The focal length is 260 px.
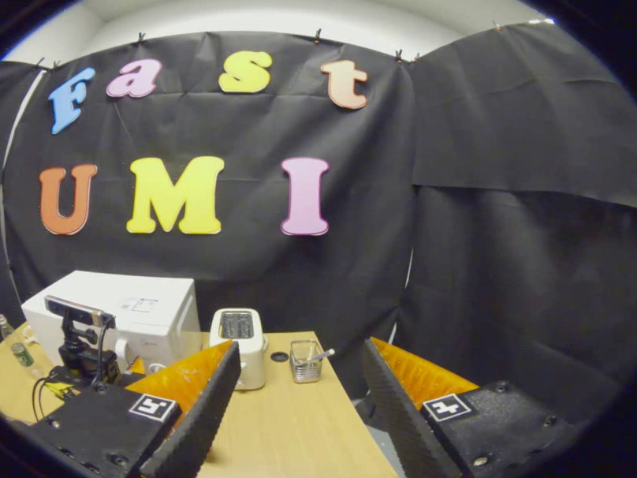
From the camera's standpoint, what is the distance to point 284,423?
41.5cm

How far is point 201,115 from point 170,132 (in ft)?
0.440

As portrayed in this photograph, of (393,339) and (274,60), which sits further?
(393,339)

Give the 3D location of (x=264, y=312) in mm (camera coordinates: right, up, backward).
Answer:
(-201, -317, -898)

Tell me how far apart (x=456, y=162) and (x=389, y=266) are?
0.514 metres

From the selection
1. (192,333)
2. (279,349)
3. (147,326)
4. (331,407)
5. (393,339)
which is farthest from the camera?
(393,339)

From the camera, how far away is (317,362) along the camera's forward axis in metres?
0.583

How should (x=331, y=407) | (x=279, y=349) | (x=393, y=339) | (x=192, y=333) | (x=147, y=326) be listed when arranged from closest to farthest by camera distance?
(x=147, y=326)
(x=331, y=407)
(x=192, y=333)
(x=279, y=349)
(x=393, y=339)

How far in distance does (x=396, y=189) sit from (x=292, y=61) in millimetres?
735

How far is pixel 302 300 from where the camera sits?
36.54 inches

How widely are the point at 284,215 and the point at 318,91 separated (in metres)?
0.577

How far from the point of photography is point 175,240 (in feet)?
2.591

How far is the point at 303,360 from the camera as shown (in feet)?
1.905

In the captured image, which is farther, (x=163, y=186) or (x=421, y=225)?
(x=421, y=225)

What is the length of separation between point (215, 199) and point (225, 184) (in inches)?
2.59

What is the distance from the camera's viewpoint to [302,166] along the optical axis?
0.849m

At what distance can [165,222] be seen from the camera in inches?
30.45

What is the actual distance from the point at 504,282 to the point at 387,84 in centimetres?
93.3

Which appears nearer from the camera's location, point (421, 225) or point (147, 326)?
point (147, 326)

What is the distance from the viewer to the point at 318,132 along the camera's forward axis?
85.5cm

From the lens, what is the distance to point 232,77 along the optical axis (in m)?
0.736

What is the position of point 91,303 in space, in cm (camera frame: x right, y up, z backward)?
(-51.9, -16.6, -38.4)

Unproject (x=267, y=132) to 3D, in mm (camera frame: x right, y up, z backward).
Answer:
(-175, 437, -822)
